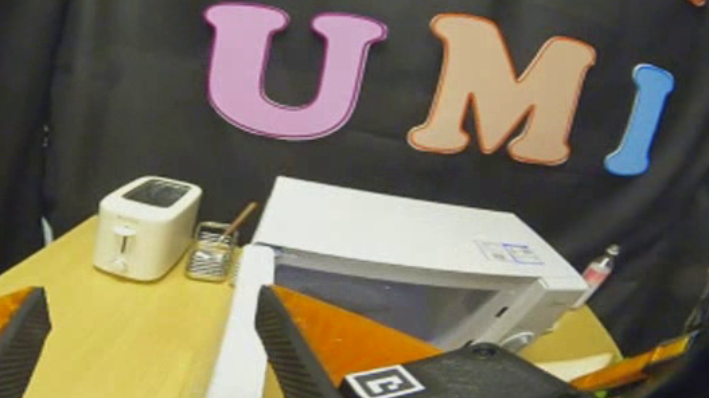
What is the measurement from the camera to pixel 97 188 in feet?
2.452

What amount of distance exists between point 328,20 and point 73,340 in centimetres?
68.3

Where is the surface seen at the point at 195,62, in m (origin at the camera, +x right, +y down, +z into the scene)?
(-0.279, -0.283, 0.702)

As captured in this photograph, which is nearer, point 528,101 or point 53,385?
point 53,385

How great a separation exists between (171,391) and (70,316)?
198 mm

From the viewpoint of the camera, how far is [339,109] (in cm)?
73.0

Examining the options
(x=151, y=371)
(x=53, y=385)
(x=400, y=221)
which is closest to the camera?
(x=53, y=385)

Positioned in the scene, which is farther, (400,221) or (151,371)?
(400,221)

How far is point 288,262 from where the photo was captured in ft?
1.415

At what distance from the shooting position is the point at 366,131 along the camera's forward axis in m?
0.744

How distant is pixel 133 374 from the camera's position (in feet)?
1.416

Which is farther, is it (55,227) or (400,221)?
(55,227)

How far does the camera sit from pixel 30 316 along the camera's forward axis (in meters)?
0.098

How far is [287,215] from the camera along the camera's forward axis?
0.511 m

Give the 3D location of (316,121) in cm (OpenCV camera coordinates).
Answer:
(-6.3, -15.0, 73.6)

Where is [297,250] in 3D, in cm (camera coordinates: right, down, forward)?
(-5.4, 5.8, 42.8)

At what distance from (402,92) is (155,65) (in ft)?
1.498

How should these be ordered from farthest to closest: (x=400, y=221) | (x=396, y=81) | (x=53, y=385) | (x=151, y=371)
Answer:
(x=396, y=81) → (x=400, y=221) → (x=151, y=371) → (x=53, y=385)

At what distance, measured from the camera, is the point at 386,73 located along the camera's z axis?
713mm

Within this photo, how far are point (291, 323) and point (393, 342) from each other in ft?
0.106

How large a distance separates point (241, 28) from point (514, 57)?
50.7 centimetres

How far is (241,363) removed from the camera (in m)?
0.242

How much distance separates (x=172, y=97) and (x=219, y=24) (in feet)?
0.587
